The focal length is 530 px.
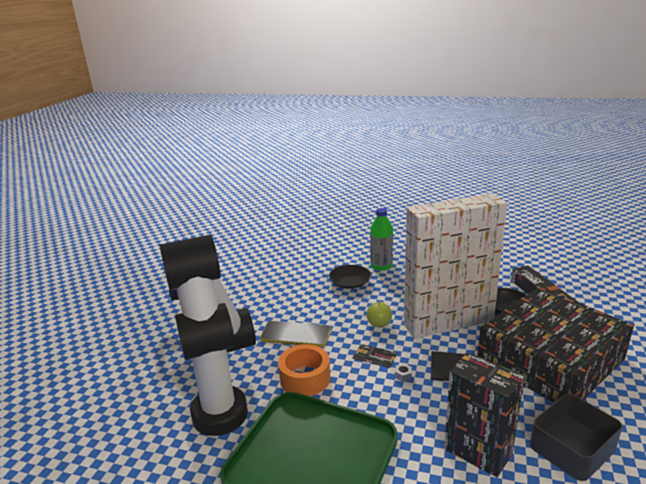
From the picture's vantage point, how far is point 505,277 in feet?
4.627

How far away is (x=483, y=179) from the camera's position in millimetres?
2054

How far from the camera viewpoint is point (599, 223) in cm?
166.5

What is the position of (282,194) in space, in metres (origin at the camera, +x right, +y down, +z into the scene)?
(-0.154, -0.182, 2.021)

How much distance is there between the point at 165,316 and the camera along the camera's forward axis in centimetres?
132.2

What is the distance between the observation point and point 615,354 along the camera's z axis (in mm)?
1045

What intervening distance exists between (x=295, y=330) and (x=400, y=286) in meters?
0.321

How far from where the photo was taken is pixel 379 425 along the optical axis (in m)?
0.969

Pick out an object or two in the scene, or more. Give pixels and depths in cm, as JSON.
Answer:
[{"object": "box", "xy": [483, 412], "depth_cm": 82.7}, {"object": "phone", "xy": [295, 333], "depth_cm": 122.0}, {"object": "nut", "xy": [403, 372], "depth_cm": 109.7}]

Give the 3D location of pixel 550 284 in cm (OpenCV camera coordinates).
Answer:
(55.3, 10.3, 129.8)

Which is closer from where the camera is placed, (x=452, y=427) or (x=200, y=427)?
(x=452, y=427)

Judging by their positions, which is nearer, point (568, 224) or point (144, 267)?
point (144, 267)

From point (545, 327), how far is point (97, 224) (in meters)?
1.471

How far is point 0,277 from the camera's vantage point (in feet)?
5.068

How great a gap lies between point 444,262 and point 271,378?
0.434m

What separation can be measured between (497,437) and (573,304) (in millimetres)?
440

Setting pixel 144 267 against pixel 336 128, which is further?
pixel 336 128

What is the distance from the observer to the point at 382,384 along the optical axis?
106.9 cm
